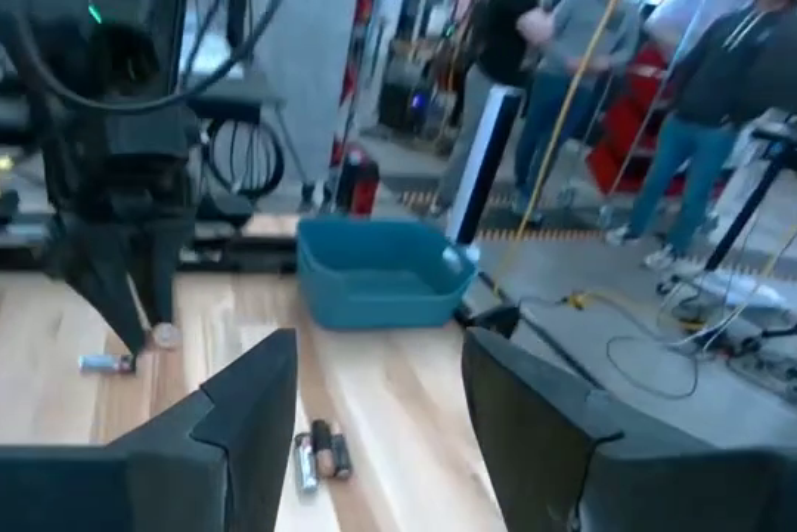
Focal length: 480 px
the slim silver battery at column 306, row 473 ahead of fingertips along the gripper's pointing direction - 0.189m
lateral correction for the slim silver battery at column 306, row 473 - Left
